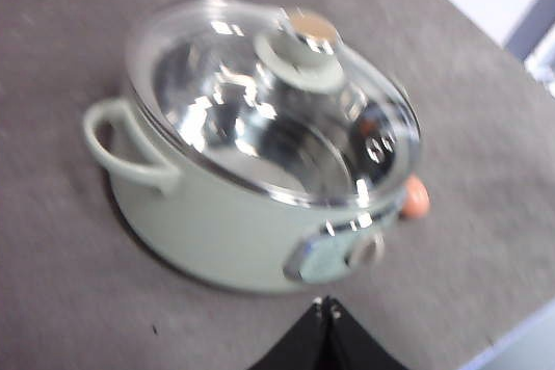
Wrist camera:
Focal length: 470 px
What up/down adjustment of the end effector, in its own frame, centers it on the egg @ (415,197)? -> 9.4 centimetres down
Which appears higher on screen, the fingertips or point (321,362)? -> the fingertips
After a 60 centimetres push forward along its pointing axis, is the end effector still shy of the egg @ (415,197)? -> no
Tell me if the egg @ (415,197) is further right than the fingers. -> yes
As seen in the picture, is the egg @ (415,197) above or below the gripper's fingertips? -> above
